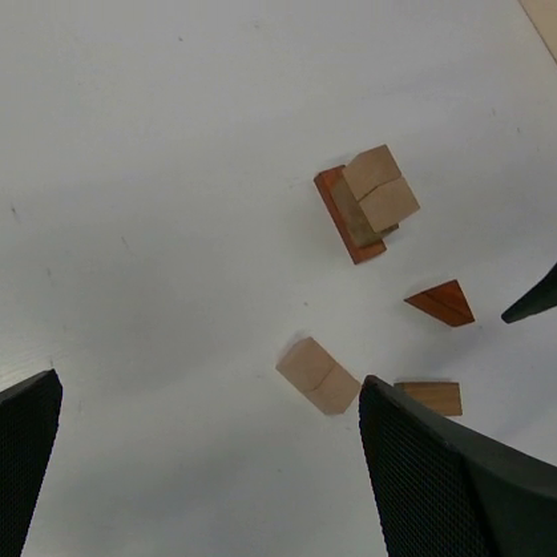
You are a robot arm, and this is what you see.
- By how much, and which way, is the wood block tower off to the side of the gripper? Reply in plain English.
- 11.9 centimeters to the right, roughly.
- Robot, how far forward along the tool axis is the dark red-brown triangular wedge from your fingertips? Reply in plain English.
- It's 23.0 centimeters.
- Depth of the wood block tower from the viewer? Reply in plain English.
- Roughly 42.7 centimeters.
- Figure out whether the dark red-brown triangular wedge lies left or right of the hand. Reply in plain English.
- That's right.
